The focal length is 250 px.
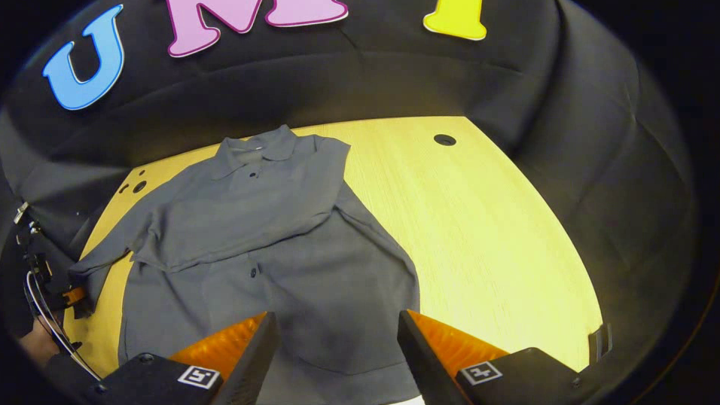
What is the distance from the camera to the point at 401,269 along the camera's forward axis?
30.2 cm

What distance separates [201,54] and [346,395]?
26.00 inches

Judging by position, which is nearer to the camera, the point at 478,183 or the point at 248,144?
the point at 478,183

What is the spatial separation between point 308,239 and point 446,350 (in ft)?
0.909

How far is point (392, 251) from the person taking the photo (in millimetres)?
315

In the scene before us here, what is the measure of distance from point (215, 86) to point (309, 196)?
360 mm

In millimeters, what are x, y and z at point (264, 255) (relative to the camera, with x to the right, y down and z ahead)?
(-134, 85, 316)

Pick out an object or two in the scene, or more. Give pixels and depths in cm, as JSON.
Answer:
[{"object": "grey button-up shirt", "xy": [306, 291], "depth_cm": 27.3}, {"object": "yellow wooden table", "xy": [495, 238], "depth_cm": 33.7}]

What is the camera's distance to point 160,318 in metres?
0.213

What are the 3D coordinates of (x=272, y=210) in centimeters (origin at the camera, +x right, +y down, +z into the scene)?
(-14.1, 1.4, 37.2)

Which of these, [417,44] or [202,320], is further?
[417,44]

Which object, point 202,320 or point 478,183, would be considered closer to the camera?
point 202,320

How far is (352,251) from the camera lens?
32.4 cm

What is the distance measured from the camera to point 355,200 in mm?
390

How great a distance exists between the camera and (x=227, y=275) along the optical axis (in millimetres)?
277

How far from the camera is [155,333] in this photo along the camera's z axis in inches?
7.73

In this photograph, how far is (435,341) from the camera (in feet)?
0.322

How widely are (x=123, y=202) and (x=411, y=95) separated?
84.6 centimetres
